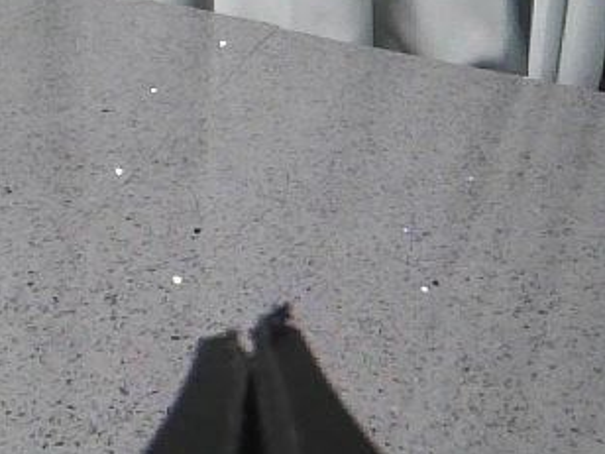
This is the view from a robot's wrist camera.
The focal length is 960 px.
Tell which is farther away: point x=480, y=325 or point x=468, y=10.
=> Point x=468, y=10
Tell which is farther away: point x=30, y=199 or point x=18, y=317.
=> Point x=30, y=199
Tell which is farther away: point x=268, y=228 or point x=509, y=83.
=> Point x=509, y=83
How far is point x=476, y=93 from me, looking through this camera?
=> Approx. 65.0 centimeters
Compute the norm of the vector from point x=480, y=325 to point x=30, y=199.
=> Approx. 24.3 centimeters
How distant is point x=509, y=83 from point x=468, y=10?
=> Approx. 8.6 centimeters
